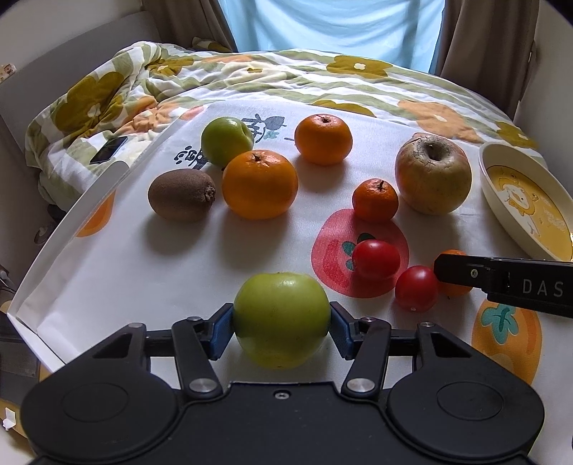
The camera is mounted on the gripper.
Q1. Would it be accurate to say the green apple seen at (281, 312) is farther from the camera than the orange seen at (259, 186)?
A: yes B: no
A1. B: no

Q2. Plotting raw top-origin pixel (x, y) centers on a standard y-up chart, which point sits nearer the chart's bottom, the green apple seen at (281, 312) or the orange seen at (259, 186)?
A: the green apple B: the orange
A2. B: the orange

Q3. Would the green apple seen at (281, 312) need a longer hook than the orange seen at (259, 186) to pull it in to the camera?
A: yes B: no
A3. B: no

